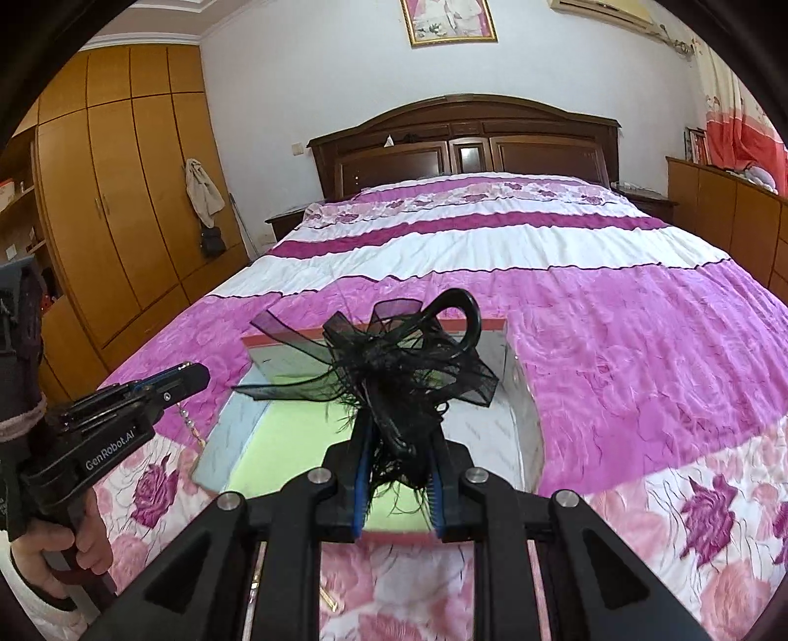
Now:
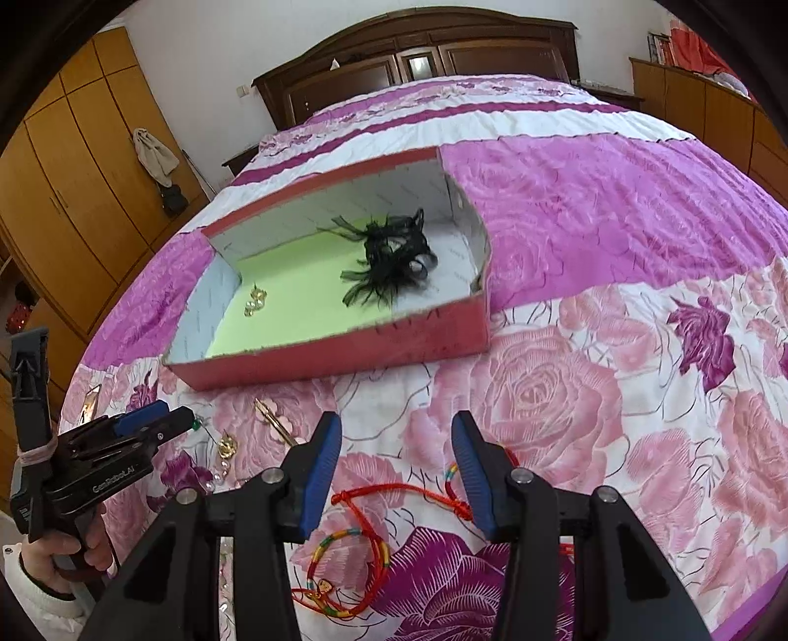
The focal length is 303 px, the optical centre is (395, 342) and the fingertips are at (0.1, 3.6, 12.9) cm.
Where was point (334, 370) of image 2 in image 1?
[373, 537]
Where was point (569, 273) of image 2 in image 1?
[605, 464]
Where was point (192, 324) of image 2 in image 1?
[222, 438]
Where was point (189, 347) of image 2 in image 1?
[216, 462]
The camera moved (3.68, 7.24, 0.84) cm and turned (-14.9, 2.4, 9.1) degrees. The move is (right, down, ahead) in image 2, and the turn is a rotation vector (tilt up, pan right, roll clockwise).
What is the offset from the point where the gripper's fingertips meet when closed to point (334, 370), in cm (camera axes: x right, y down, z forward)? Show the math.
In image 1: (373, 537)
Lens distortion: too large to triangulate
Depth by eye ≈ 19.6 cm
Right of the camera = (x − centre x) × depth / focal length = (334 − 395) × 19.6 / 303 = -3.9 cm
Down from the camera = (y − centre y) × depth / focal length = (370 − 342) × 19.6 / 303 = 1.8 cm
From the fingertips = (right, down, depth) − fingertips = (-3.9, 1.8, 19.6) − (0.1, 3.6, 12.9) = (-4.0, -1.8, 6.7) cm
If I closed now, would that point be between the fingertips? no
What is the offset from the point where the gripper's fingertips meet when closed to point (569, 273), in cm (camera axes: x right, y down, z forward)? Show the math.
In image 1: (605, 464)
Lens distortion: too large to triangulate
Depth by eye ≈ 19.8 cm
Right of the camera ≈ 13.2 cm
Down from the camera ≈ -5.2 cm
From the fingertips = (right, down, depth) − fingertips = (13.2, -5.2, 19.8) − (0.1, 3.6, 12.9) = (13.1, -8.8, 6.9) cm
If I closed now, would that point be between the fingertips? no
